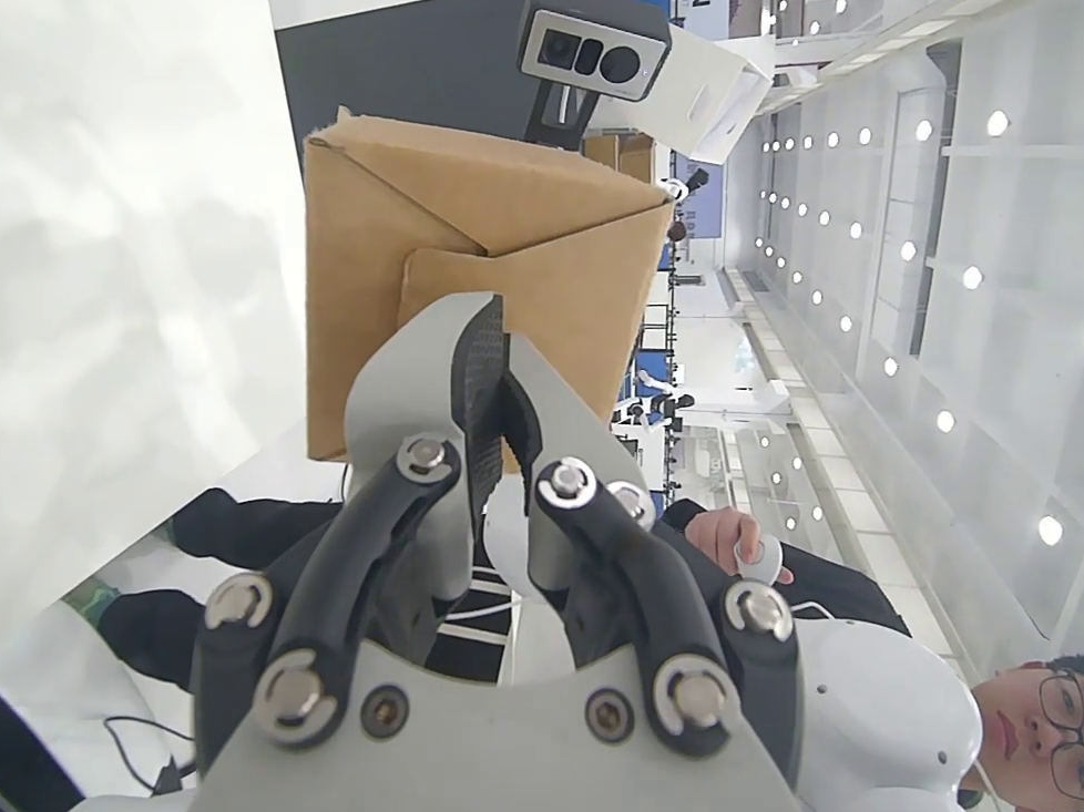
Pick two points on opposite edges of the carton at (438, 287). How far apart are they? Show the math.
Actual size: about 8.4 cm
Opposite edges: (306, 288), (649, 287)
Apparent size = sqrt((649 - 306)^2 + (288 - 287)^2) = 343 px
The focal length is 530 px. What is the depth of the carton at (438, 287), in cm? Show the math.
Depth = focal length * actual size / apparent size = 530 * 8.4 / 343 = 13.0 cm
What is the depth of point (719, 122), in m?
1.053
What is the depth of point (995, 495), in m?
4.145
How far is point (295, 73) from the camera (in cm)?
110.3
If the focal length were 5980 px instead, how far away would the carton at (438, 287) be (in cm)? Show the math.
Depth = focal length * actual size / apparent size = 5980 * 8.4 / 343 = 146.4 cm
